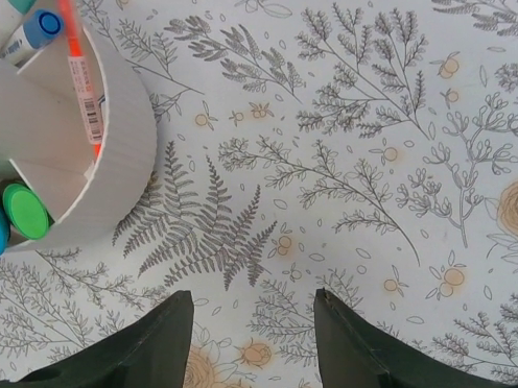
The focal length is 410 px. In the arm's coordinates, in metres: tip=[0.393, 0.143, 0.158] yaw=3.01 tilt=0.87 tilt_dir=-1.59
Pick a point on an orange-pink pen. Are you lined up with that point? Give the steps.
Orange-pink pen: at (80, 72)
Going straight down, the gripper lands at: (281, 271)
Offset right in the image ≈ -0.097 m
Offset up in the image ≈ 0.107 m
Image right, in the arm's axes = (cos(yaw), sin(yaw)) = (cos(3.01), sin(3.01)) = (-0.991, 0.131)
Image up, in the arm's axes = (-sin(yaw), cos(yaw)) = (-0.131, -0.991)
Move = offset right * image right + offset up * image up = -0.097 * (-0.991, 0.131) + 0.107 * (-0.131, -0.991) = (0.082, -0.119) m
Goal = tip + move = (0.393, 0.143) + (0.082, -0.119) = (0.475, 0.024) m
Length of the move = sqrt(0.082^2 + (-0.119)^2) = 0.145 m
Lined up (within 0.02 m)? 0.145 >= 0.02, so no
